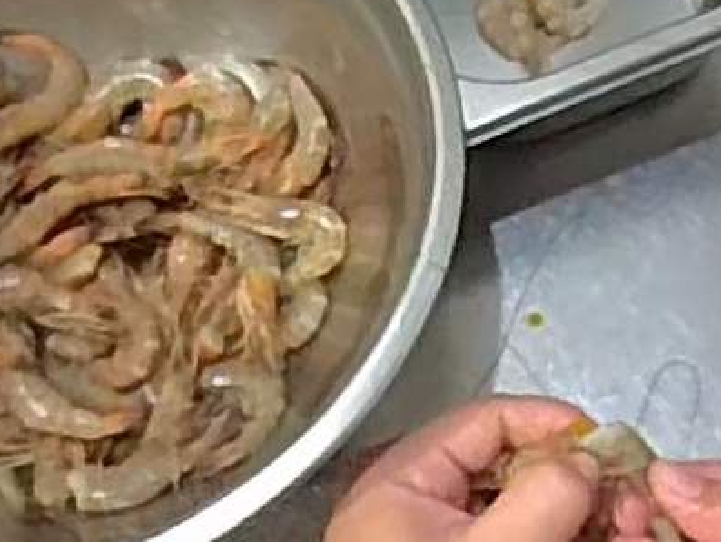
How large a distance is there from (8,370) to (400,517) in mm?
152

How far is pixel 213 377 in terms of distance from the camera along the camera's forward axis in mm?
418

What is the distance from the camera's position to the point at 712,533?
32.3 cm

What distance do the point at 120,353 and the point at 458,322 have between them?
112 millimetres

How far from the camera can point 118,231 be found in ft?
1.436

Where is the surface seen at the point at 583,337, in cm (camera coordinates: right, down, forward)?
(7.8, 2.3, 43.9)

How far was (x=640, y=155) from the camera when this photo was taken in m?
0.478

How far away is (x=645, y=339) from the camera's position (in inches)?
17.25

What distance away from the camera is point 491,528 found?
12.56 inches

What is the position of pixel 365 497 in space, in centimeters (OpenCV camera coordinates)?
(0.2, 5.8, 33.9)

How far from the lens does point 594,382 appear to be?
431 mm

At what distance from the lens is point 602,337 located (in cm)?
43.8

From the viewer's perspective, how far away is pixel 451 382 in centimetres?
43.4

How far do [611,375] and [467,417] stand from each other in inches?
3.95

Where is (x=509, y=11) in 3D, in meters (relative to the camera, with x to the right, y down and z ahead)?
(0.058, -0.101, 0.486)

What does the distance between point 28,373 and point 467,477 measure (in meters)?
0.152
